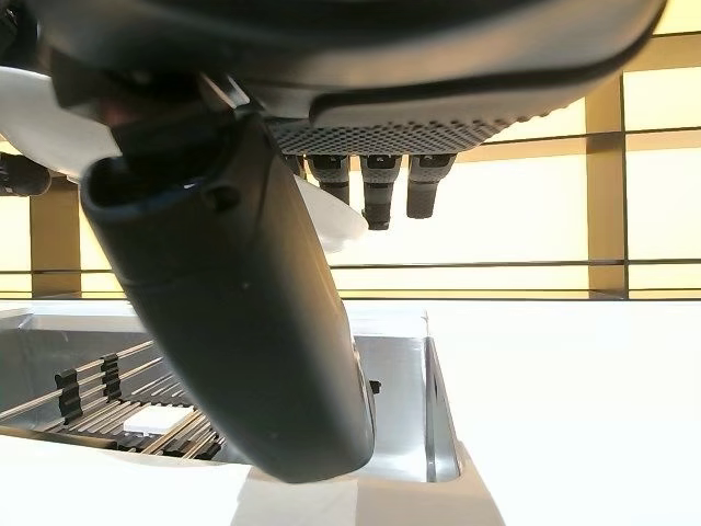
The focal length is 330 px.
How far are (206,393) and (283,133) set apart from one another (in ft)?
0.179

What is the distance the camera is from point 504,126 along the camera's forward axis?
6.9 centimetres

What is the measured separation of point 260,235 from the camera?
0.055 metres

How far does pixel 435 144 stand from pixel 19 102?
159 millimetres

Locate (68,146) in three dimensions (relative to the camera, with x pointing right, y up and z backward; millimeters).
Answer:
(-116, 53, -138)

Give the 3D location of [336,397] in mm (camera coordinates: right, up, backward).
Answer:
(-2, -28, -76)

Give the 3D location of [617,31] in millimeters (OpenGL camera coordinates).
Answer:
(35, 31, -41)

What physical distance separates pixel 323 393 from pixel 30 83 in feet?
0.503

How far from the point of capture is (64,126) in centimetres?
12.9

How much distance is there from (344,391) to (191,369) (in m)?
0.034

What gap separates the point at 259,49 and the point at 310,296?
4.1cm

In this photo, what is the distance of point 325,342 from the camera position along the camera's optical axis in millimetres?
71

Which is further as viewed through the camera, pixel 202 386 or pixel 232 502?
pixel 232 502

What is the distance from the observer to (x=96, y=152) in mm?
132

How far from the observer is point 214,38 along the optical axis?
1.61 inches

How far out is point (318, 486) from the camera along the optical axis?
12.8 cm

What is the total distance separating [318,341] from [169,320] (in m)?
0.028

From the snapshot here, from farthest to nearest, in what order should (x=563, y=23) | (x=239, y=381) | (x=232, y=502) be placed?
(x=232, y=502)
(x=239, y=381)
(x=563, y=23)

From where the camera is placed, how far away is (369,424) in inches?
3.67

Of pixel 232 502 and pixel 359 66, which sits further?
pixel 232 502

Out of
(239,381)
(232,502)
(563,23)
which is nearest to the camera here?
(563,23)

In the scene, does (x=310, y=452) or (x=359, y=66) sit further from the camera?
(x=310, y=452)

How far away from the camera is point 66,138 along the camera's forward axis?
135mm
